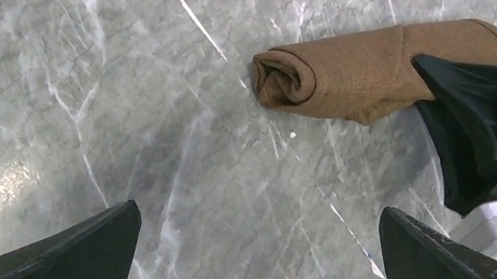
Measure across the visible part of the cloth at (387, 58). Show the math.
True size ≈ 6.6 cm
Endpoints: (382, 29), (396, 109)
Size in the image = sqrt((396 - 382)^2 + (109 - 29)^2) = 81 px
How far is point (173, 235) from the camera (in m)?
0.288
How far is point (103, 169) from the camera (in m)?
0.270
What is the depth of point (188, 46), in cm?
30.0
